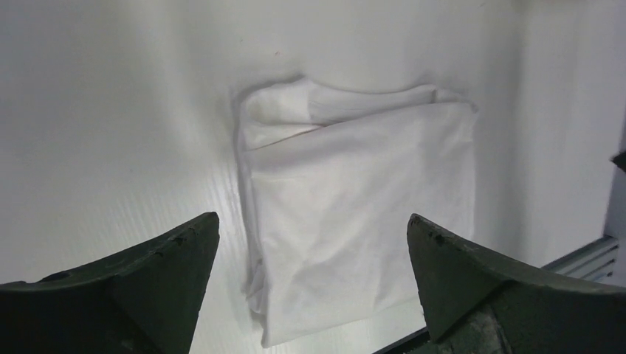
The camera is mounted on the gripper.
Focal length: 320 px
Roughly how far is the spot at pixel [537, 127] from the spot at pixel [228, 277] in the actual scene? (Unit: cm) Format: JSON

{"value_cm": 42.6}

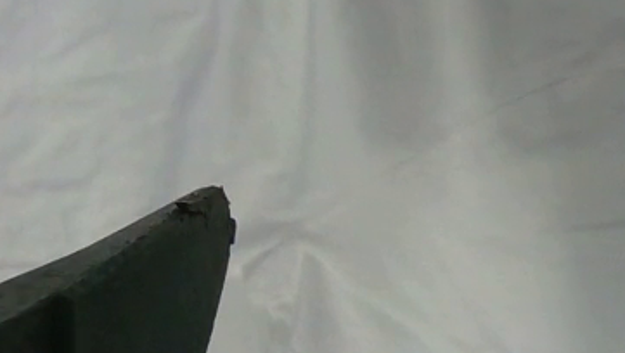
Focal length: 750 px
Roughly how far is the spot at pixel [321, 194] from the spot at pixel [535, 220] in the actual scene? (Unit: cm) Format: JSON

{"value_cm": 8.5}

